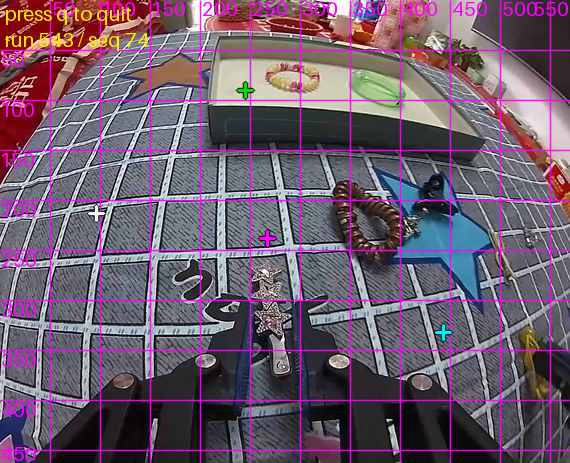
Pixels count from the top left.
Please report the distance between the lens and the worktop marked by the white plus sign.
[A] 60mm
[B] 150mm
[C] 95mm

B

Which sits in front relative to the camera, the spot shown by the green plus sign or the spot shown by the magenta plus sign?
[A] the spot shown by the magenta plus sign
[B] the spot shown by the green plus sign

A

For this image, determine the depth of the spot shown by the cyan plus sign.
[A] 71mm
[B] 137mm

B

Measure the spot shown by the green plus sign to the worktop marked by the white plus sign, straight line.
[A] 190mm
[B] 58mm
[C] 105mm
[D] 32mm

A

